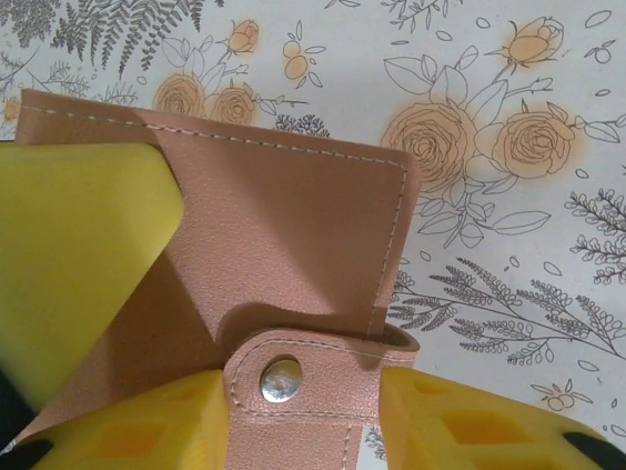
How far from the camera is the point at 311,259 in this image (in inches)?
3.39

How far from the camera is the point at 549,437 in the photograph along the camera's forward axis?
0.064 m

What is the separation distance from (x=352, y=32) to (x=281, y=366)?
168 mm

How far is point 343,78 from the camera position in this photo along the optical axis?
0.203 meters

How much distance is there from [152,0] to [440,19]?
178 millimetres

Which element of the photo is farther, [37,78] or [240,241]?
[37,78]

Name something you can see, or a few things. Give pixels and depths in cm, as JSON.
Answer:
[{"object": "card holder", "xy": [275, 237], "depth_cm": 8.4}]

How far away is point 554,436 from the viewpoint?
0.064m

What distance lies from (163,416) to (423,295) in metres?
0.138

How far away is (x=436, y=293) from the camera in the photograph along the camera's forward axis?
18.6cm

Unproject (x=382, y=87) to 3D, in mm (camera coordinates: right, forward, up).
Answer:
(31, 195, 67)

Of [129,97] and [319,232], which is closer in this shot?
[319,232]

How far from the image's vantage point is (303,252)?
8.6cm

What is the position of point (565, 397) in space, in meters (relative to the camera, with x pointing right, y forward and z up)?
(0.095, 0.165, -0.061)

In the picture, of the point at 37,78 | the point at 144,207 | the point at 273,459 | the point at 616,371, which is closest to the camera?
the point at 144,207

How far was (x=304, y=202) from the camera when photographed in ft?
0.272

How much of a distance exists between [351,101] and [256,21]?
73 millimetres

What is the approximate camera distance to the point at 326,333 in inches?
3.58
